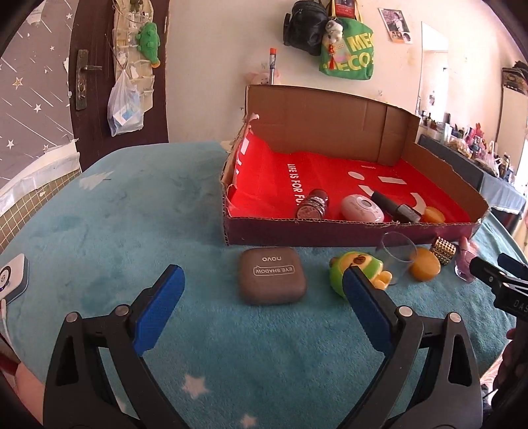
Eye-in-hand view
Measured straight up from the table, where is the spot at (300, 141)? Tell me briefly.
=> Relative to the table, the height of the spot at (300, 141) is 3 cm.
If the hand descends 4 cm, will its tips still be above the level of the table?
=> nope
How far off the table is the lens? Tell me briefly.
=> The lens's height over the table is 13 cm.
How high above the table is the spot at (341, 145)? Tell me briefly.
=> Measured up from the table, the spot at (341, 145) is at 3 cm.
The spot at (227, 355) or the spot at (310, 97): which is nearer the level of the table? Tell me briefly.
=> The one that's lower is the spot at (227, 355).
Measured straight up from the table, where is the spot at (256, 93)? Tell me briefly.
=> Measured up from the table, the spot at (256, 93) is at 12 cm.
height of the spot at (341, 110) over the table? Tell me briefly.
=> The spot at (341, 110) is 10 cm above the table.
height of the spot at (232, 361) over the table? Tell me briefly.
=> Relative to the table, the height of the spot at (232, 361) is 0 cm.
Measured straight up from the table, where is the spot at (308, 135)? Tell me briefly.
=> The spot at (308, 135) is 4 cm above the table.
